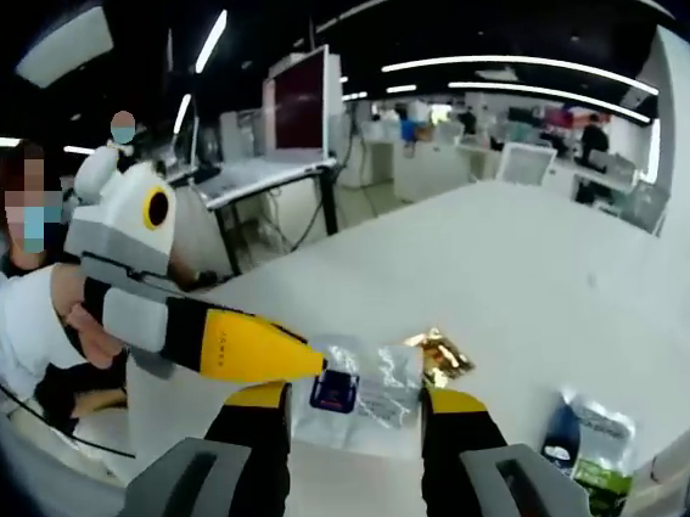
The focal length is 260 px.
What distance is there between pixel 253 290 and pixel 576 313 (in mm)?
448

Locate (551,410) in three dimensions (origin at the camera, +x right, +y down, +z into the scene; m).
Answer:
(0.173, 0.128, 0.136)

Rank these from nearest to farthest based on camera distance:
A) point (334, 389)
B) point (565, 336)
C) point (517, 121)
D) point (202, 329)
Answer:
point (202, 329)
point (334, 389)
point (565, 336)
point (517, 121)

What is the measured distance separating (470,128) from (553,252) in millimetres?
3914

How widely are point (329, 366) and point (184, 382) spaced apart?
0.654 ft

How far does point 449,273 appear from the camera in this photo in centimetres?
34.2

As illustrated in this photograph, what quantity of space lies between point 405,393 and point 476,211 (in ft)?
1.82

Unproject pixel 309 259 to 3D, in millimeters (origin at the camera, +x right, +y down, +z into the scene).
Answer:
(-58, 2, 422)

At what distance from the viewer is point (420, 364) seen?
125 mm

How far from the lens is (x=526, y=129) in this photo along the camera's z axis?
273.6 cm

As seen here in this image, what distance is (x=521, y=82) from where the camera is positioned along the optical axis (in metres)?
2.49

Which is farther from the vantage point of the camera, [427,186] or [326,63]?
[427,186]

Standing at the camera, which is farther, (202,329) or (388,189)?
(388,189)

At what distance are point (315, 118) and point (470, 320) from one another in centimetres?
44.1

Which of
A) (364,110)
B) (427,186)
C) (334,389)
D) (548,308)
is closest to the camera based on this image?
(334,389)

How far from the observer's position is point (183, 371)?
0.739 feet

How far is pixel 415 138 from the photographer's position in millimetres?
2452

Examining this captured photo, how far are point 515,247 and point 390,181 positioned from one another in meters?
3.15

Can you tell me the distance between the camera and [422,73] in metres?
3.37

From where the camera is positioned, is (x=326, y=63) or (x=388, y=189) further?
(x=388, y=189)

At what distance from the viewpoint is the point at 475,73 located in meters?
2.88

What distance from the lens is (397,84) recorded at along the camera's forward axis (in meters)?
3.66

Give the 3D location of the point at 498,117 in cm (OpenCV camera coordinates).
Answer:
(232.5, -221.9, 303.1)
